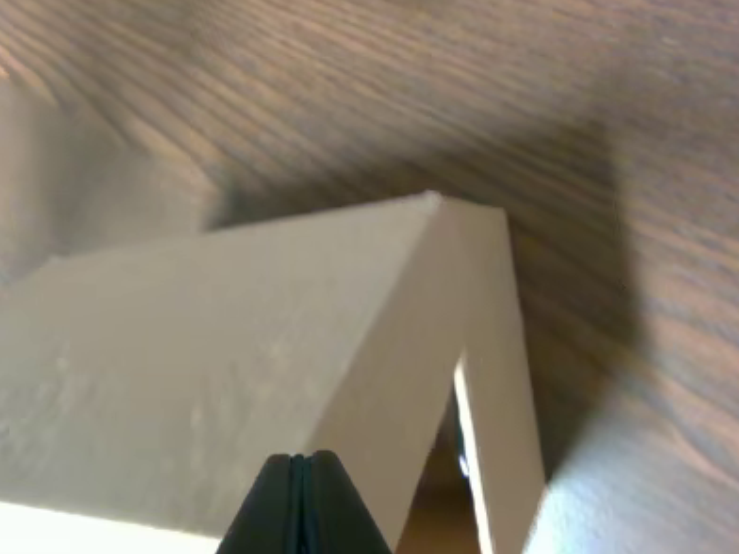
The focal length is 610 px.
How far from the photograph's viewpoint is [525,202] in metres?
0.289

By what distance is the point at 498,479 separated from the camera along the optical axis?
0.736 feet

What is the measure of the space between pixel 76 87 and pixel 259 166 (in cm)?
16.3

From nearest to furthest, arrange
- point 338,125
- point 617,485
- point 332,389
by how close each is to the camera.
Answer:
point 332,389, point 617,485, point 338,125

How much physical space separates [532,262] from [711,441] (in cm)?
10.2

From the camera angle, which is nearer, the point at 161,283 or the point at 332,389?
the point at 332,389

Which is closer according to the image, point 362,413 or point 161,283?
point 362,413

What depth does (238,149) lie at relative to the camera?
0.348m

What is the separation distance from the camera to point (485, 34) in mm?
292

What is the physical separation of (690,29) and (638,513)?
0.670ft

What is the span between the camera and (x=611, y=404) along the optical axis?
0.279 metres

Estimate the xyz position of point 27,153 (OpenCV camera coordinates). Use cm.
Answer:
(-24.9, -9.0, 42.0)

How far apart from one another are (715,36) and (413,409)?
0.670 ft

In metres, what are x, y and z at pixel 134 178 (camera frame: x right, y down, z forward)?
(-0.151, -0.064, 0.380)

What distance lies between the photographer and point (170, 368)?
16.4cm

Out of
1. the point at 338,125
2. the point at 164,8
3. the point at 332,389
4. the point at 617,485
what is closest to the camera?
the point at 332,389

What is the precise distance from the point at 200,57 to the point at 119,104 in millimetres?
71

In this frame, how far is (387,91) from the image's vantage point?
312 mm

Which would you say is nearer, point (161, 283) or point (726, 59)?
point (161, 283)

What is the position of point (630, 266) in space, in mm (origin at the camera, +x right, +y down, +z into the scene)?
(110, -4, 273)

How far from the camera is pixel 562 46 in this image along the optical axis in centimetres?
27.9

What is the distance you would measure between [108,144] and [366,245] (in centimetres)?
26.9

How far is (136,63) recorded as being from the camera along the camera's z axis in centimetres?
37.6
